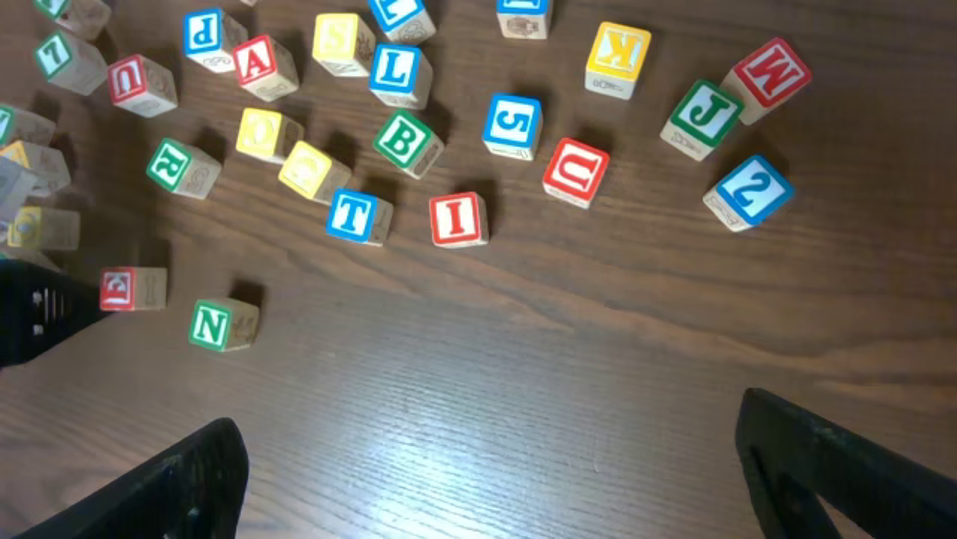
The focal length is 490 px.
[request] If you want to line up with the red-faced wooden cube at pixel (130, 285), is it a left or a right move?
[reply] Left.
[request] Which side would I find the yellow block at pixel (619, 50) on relative to my fingers, left or right?
[reply] Right.
[request] tell me up or down in the wrist image to point at the yellow block at pixel (619, 50)
[reply] Up.
[request] How far is the red-faced wooden cube at pixel (130, 285) in front of your fingers, counting only the direction they point, in meters?
[reply] 0.234 m.
